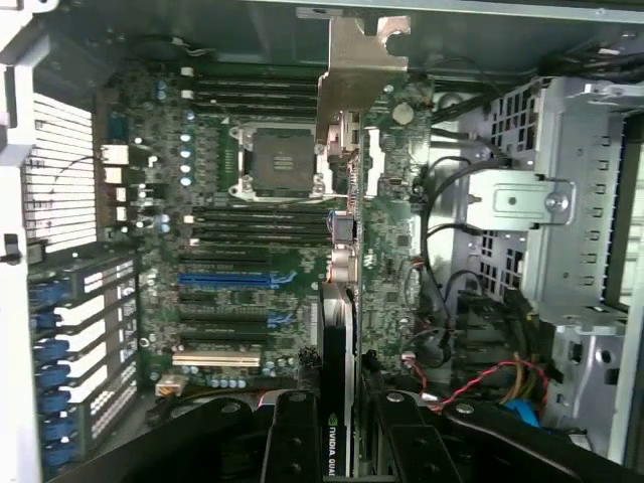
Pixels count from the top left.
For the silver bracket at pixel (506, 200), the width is 47 millimetres.
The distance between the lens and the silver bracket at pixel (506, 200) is 314 millimetres.
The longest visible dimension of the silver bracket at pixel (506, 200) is 87 millimetres.
